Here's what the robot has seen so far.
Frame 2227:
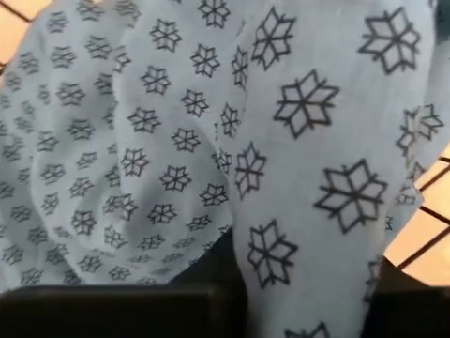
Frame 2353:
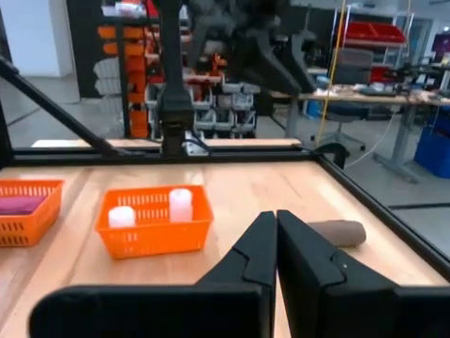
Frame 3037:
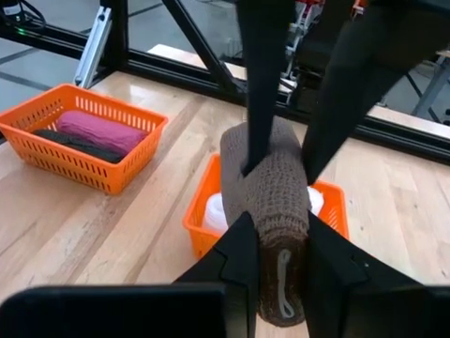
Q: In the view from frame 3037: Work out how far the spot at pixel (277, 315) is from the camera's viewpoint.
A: The depth is 8.5 centimeters.
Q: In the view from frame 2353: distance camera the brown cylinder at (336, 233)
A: Approximately 43.8 centimeters.
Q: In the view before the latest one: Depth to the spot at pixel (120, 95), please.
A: Its depth is about 263.0 centimeters.
